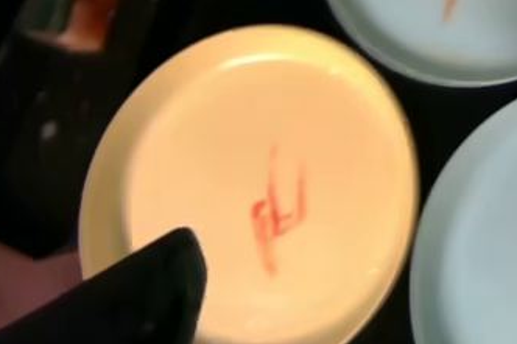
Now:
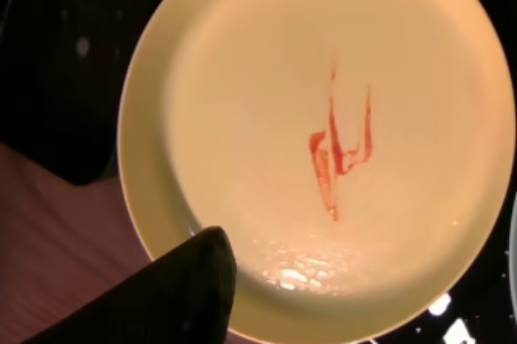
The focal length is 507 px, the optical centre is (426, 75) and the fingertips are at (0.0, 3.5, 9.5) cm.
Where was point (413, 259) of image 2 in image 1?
[339, 303]
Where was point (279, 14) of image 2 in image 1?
[230, 104]
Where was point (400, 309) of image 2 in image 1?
out of view
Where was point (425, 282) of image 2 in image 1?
[348, 322]
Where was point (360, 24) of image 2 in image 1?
[297, 110]
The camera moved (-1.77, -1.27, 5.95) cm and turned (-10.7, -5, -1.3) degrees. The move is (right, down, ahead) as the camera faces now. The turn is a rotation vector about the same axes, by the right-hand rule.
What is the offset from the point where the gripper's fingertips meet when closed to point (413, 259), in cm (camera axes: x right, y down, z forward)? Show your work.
Same point in image 1: (339, 303)
Lens distortion: small
Corrected for the turn = (339, 303) rotated by (10.7, 5, 1.3) degrees = (384, 194)
Disparity in y = 194 - 259 = -65 px
Pixels from centre = 194 - 75 = 119 px
Depth = (focal length × move down - pixels from centre × move ahead) / disparity = (507 × (-1.27) - 119 × 5.95) / (-65) = (-643.89 - 708.05) / (-65) = -1351.94 / (-65) = 20.8 cm
Right of the camera = (x - centre x) × depth / focal length = (413 - 426) × 20.8 / 507 = -0.5 cm
Down from the camera = (y - centre y) × depth / focal length = (259 - 75) × 20.8 / 507 = 7.5 cm
Offset = (right, down, depth) - fingertips = (-0.5, 7.5, 20.8) - (0.0, 3.5, 9.5) = (-0.5, 4.0, 11.3) cm
If I closed now, would that point be between the fingertips? no
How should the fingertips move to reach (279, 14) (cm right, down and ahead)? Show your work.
Same point in image 1: (230, 104)
Lens distortion: small
Corrected for the turn = (230, 104) rotated by (10.7, 5, 1.3) degrees = (279, 6)
Disparity in y = 6 - 14 = -8 px, too small to triangulate
Depth by eye ≈ 24.4 cm
Right of the camera = (x - centre x) × depth / focal length = (279 - 426) × 24.4 / 507 = -7.1 cm
Down from the camera = (y - centre y) × depth / focal length = (14 - 75) × 24.4 / 507 = -2.9 cm
Offset = (right, down, depth) - fingertips = (-7.1, -2.9, 24.4) - (0.0, 3.5, 9.5) = (-7.1, -6.4, 14.9) cm
If I closed now, would that point be between the fingertips? no
